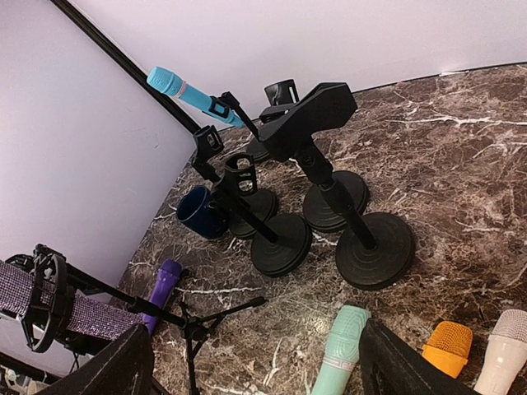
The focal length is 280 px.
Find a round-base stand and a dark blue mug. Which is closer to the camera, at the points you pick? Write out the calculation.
Round-base stand: at (374, 269), depth ≈ 31.6 cm
Dark blue mug: at (200, 214), depth ≈ 53.3 cm
Compare the depths: 31.6 < 53.3
Closer: round-base stand
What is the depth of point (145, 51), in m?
0.77
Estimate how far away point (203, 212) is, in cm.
53.6
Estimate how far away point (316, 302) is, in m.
0.36
